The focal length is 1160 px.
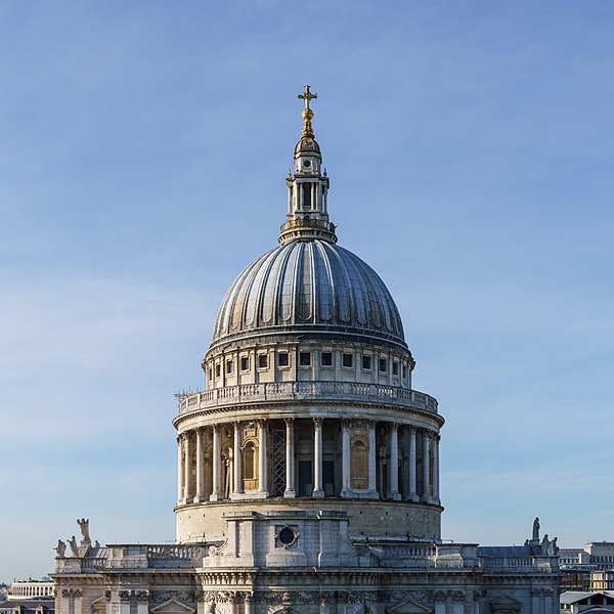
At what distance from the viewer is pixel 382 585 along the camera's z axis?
77.4 meters

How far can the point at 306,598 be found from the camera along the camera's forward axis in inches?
2869

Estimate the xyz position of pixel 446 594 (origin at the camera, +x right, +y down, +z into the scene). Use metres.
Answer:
(9.37, 19.25, 77.75)

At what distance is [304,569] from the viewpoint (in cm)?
7269

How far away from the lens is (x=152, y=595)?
79.6 metres

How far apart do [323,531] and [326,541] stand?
0.67 m

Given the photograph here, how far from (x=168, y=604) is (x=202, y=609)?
2.60 metres

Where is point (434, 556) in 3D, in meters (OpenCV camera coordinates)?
(8.63, 16.89, 78.56)

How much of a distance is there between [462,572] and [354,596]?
8037 mm

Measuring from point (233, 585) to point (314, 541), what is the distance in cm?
590

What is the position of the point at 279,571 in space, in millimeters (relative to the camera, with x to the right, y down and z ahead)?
(-1697, 16558, 72562)

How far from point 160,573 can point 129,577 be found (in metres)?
2.19

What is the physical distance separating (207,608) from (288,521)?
30.2ft

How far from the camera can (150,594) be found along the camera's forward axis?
79438 millimetres

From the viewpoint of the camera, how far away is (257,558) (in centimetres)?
7344

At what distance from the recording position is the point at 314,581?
240 ft

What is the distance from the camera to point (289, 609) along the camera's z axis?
7269 centimetres

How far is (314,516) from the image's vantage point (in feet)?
242
